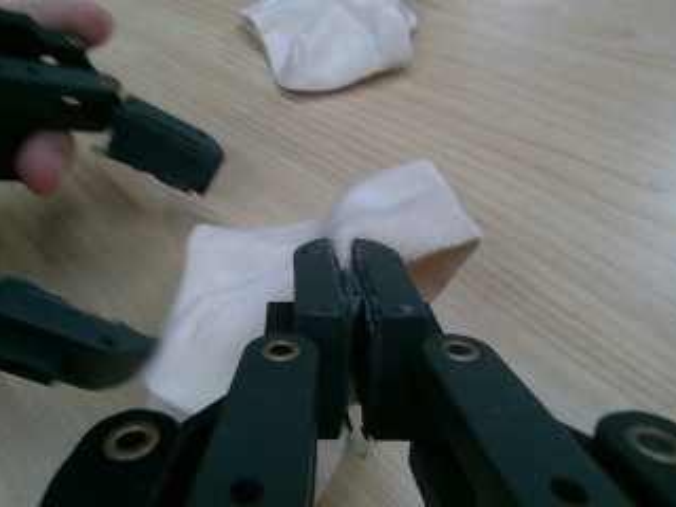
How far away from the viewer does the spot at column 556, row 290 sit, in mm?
161
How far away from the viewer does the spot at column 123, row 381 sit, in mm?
112
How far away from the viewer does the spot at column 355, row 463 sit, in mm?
134
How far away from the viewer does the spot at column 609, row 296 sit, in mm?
159
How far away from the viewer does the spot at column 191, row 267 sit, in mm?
122
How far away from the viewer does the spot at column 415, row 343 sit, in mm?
76
